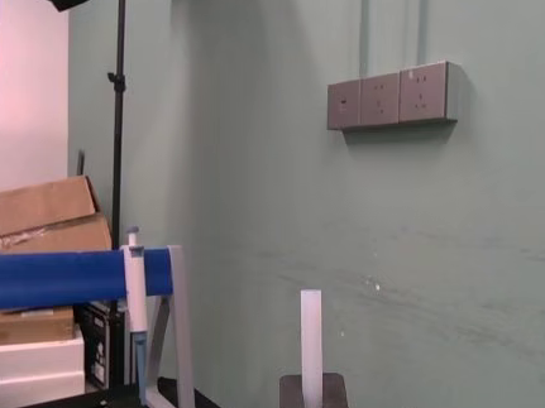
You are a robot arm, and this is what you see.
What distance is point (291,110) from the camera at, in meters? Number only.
1.076
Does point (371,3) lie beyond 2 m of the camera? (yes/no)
no
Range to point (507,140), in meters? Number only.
0.696
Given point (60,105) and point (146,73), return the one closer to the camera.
point (146,73)
